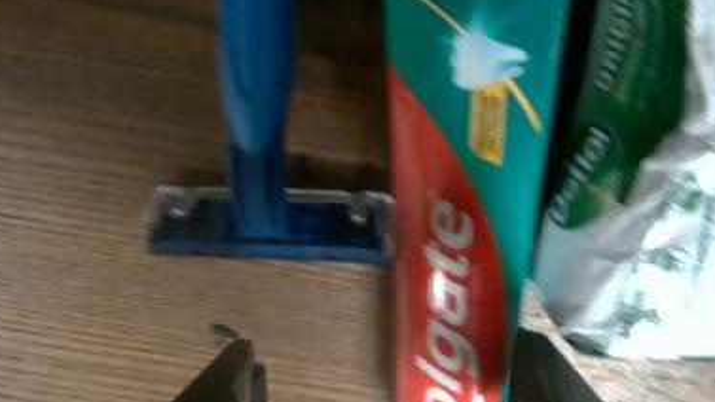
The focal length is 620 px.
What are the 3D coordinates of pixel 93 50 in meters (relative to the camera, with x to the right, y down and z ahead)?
(-0.046, -0.026, 0.105)

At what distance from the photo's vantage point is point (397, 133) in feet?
0.30

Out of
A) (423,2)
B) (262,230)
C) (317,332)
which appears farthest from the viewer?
(317,332)

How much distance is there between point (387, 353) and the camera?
12.6 centimetres

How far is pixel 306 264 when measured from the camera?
11.9 centimetres

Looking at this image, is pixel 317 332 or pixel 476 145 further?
pixel 317 332

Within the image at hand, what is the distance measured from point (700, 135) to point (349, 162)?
5.7 centimetres

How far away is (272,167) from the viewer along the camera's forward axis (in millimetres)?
97

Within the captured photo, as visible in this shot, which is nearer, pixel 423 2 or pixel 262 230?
pixel 423 2

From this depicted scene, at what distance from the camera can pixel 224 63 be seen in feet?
0.29

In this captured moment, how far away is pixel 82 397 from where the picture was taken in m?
0.13

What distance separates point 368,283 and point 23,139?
7.0 centimetres

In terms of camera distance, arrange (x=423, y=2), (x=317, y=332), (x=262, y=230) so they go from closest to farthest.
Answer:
(x=423, y=2), (x=262, y=230), (x=317, y=332)

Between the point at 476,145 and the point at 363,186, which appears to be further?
the point at 363,186

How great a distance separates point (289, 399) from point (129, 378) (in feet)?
0.11

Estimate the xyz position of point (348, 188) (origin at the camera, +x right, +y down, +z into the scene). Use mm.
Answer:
(-2, -2, 113)

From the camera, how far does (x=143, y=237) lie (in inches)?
4.67

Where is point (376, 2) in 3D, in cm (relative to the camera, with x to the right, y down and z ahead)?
(0.3, -3.3, 10.0)

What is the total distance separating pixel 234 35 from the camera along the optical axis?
0.288 ft

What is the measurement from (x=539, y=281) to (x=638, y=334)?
1.6 centimetres

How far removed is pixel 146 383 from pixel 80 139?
0.05 meters

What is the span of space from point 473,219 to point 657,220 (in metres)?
0.03

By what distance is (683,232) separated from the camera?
79 mm
